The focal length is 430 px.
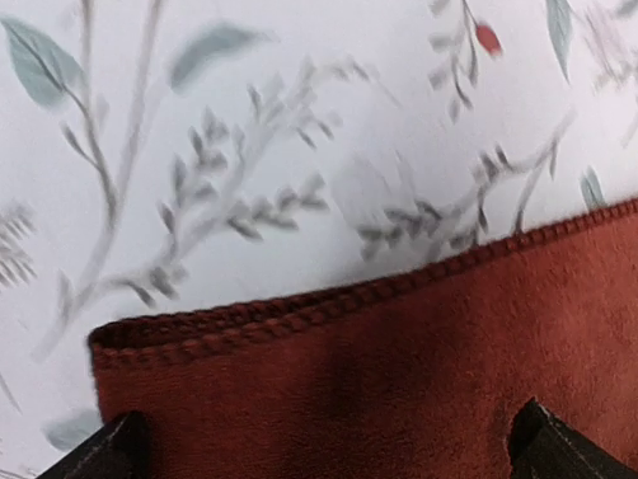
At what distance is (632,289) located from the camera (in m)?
0.129

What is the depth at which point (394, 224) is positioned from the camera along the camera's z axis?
0.113m

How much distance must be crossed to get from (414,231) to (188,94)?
0.223 ft

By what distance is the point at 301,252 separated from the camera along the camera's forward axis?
10.9 cm

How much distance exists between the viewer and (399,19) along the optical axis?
0.105m

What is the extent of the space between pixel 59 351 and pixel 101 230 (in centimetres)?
3.6

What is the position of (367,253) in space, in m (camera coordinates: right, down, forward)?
(0.013, 0.004, 0.112)

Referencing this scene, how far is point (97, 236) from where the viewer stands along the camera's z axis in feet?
0.319

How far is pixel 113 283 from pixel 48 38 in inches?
2.56

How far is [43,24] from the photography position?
0.281ft

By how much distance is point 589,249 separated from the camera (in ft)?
0.407

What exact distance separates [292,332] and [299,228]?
0.026 metres

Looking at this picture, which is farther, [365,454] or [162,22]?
[365,454]

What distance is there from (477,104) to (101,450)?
0.419ft

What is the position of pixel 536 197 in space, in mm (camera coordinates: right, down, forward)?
(67, -12, 122)

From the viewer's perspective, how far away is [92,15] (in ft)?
0.290

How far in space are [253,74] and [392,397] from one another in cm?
9.2

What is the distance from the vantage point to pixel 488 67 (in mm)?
113

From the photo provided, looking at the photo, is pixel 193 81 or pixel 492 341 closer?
pixel 193 81

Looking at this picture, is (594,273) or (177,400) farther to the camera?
(594,273)

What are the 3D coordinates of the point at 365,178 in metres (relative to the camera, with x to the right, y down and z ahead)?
(0.012, -0.016, 0.109)
